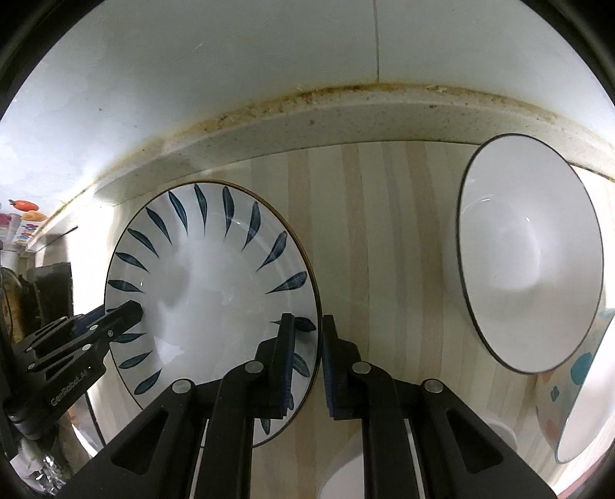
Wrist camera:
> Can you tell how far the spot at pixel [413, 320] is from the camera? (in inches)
Approx. 5.2 inches
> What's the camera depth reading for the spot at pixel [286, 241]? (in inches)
Approx. 5.2 inches
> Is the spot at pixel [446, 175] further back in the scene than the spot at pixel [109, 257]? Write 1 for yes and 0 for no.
0
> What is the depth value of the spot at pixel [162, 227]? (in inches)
Approx. 6.2 inches
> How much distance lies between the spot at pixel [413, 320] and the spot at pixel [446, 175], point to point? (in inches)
Approx. 3.8 inches
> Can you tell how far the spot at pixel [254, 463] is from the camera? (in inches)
Approx. 5.7 inches
